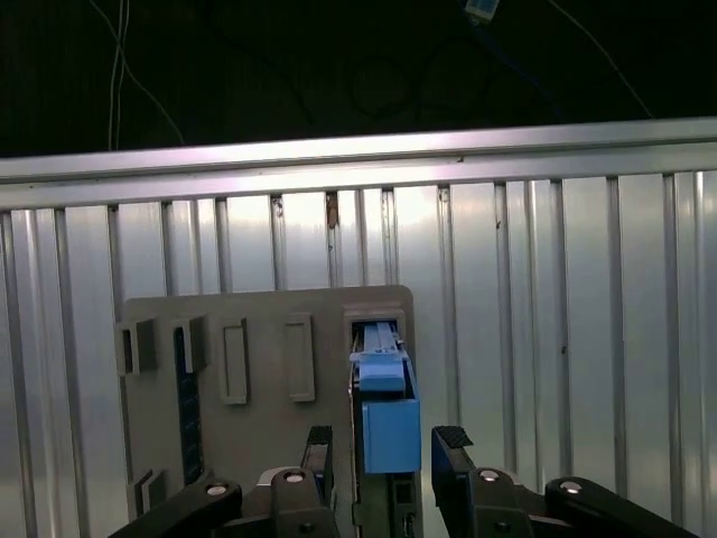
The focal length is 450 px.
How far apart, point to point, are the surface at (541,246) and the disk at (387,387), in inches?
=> That's roughly 8.4 in.
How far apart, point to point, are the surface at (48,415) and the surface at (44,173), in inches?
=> That's roughly 7.1 in.
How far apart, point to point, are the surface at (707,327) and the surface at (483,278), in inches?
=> That's roughly 6.5 in.
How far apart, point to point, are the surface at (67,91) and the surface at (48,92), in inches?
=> That's roughly 2.0 in.
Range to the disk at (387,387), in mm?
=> It's 155 mm away.
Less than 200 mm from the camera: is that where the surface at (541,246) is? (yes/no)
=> no
